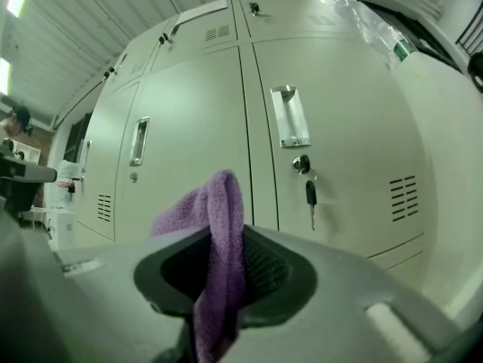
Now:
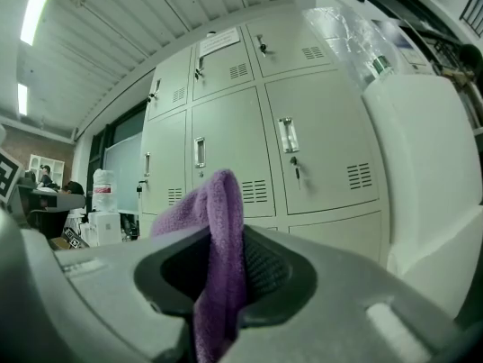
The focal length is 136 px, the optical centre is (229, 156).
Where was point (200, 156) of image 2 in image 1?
[138, 147]
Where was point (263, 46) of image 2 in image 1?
[254, 7]
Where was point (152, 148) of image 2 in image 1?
[95, 134]
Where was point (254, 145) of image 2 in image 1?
[223, 130]
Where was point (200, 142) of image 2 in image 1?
[142, 125]
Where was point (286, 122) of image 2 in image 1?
[286, 95]
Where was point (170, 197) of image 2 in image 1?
[99, 206]
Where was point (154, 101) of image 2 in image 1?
[113, 76]
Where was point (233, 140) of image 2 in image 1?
[189, 122]
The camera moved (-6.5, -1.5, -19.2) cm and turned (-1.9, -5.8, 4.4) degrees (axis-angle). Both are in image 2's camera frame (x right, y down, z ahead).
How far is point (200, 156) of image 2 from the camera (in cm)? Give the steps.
Same point in image 1: (138, 147)
Lens distortion: too large to triangulate
Estimated depth ≈ 46.8 cm
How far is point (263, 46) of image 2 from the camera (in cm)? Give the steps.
Same point in image 1: (254, 7)
Lens distortion: too large to triangulate
Estimated depth ≈ 43.2 cm
